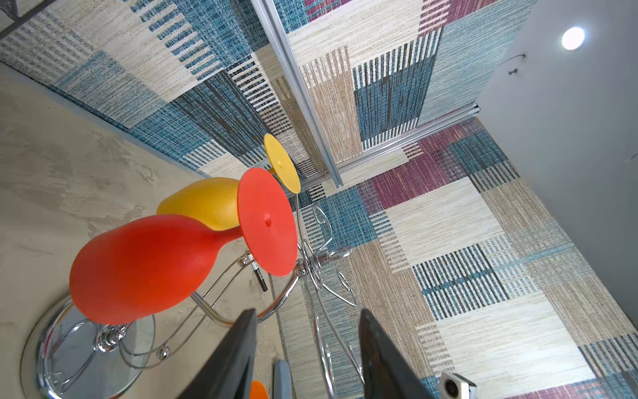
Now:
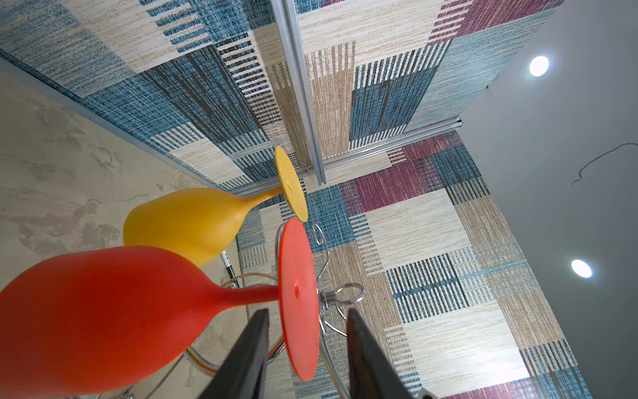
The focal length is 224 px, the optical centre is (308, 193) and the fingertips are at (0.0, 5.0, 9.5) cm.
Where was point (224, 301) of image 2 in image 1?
[219, 239]
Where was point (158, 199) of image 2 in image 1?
[181, 190]
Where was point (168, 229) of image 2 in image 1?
[187, 208]
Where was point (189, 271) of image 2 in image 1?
[194, 221]
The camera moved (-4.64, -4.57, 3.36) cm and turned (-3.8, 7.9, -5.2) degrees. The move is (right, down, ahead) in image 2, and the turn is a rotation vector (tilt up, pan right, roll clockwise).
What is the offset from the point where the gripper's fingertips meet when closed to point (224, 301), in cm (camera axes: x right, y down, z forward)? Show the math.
In image 1: (219, 239)
Lens distortion: small
Without the rotation = (219, 239) rotated by (3.8, -7.9, 5.2) degrees = (179, 216)
Shift in y = 216 - 301 = -85 px
Pixels from centre = 216 - 193 = 23 px
Depth = (focal length × move down - pixels from centre × move ahead) / shift = (224 × (-4.57) - 23 × 3.36) / (-85) = (-1023.68 - 77.28) / (-85) = -1100.96 / (-85) = 13.0 cm
Right of the camera ≈ -4.8 cm
Down from the camera ≈ 5.8 cm
From the fingertips = (right, down, depth) - fingertips = (-4.8, 5.8, 13.0) - (0.0, 5.0, 9.5) = (-4.8, 0.8, 3.5) cm
Between the fingers? no
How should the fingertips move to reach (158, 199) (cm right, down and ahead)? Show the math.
In image 1: (181, 190)
Lens distortion: small
Without the rotation = (181, 190) rotated by (3.8, -7.9, 5.2) degrees = (137, 160)
Shift in y = 160 - 199 = -39 px
Pixels from centre = 160 - 193 = -33 px
Depth = (focal length × move down - pixels from centre × move ahead) / shift = (224 × (-4.57) - (-33) × 3.36) / (-39) = (-1023.68 - (-110.88)) / (-39) = -912.8 / (-39) = 23.4 cm
Right of the camera = (x - centre x) × depth / focal length = (158 - 308) × 23.4 / 224 = -15.7 cm
Down from the camera = (y - centre y) × depth / focal length = (199 - 193) × 23.4 / 224 = 0.6 cm
From the fingertips = (right, down, depth) - fingertips = (-15.7, 0.6, 23.4) - (0.0, 5.0, 9.5) = (-15.7, -4.4, 13.9) cm
Between the fingers? no
